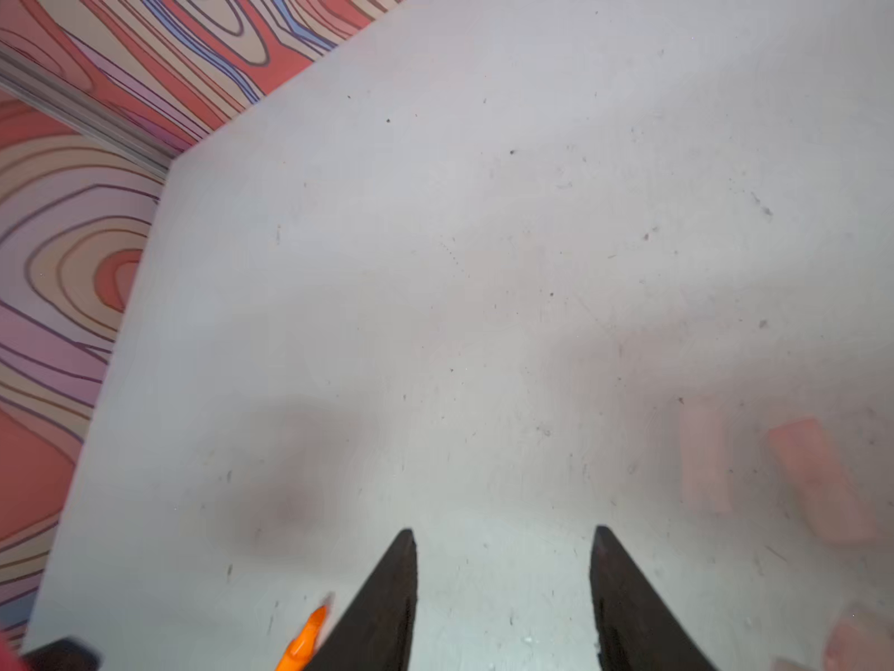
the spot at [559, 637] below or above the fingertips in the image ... below
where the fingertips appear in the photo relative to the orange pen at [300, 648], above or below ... above
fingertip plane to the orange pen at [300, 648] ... 50 mm
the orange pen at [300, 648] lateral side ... left
